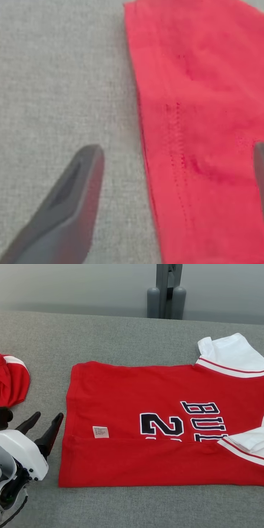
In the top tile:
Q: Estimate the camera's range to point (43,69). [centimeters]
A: 19.9 centimeters.
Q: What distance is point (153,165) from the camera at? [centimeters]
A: 17.5 centimeters.
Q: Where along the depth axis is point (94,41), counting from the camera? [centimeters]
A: 21.7 centimeters.
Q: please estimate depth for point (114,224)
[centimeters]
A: 16.3 centimeters.
